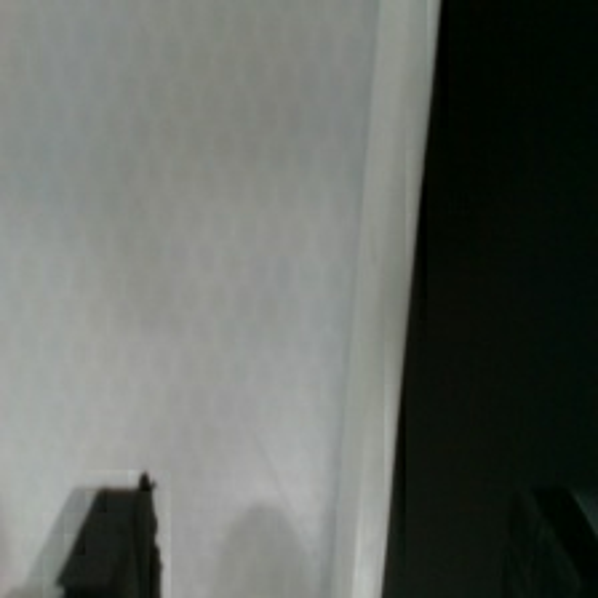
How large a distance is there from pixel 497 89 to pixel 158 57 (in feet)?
0.290

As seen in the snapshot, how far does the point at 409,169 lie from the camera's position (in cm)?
11.2

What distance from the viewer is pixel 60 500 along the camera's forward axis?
0.119m

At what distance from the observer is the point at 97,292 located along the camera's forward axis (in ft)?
0.368

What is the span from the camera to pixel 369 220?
113mm

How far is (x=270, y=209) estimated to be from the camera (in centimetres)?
11.2

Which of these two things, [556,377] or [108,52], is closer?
[108,52]

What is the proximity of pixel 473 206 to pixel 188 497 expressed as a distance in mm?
93

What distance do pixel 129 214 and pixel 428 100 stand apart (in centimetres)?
8.0

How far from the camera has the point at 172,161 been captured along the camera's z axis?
0.358 ft

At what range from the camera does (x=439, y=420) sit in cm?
12.5

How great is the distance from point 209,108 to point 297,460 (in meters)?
0.060

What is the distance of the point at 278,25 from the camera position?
0.106 metres

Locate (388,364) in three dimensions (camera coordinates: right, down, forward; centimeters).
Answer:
(2.4, 1.1, 11.8)

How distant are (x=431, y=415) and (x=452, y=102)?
1.98 inches

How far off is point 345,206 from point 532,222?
5.3cm

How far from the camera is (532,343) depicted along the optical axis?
124 mm

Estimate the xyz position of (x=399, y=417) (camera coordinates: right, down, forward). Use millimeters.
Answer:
(28, 20, 123)

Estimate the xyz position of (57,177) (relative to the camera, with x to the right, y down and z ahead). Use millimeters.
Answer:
(-63, -17, 108)
